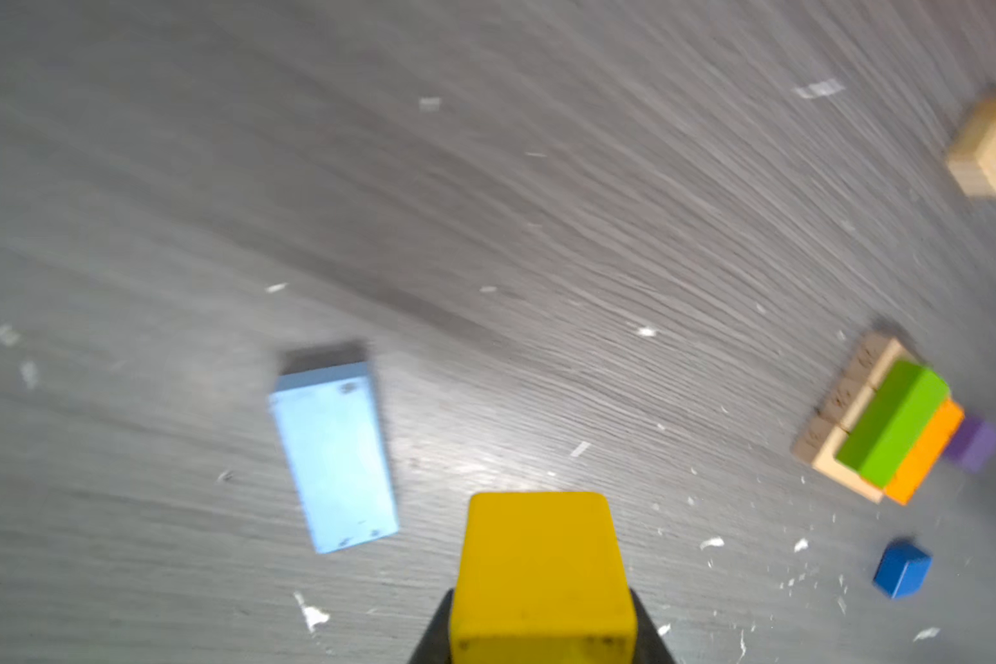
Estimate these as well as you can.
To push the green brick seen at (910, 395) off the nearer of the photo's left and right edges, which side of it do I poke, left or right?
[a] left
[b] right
[a] left
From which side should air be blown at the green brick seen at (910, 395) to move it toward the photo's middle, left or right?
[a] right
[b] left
[a] right
